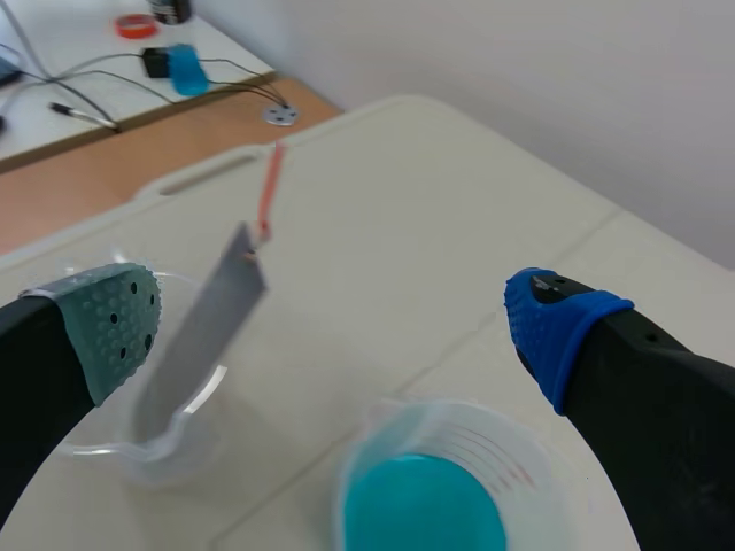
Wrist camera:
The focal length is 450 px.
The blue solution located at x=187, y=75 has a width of 6.1 cm.
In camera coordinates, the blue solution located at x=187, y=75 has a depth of 85.1 cm.
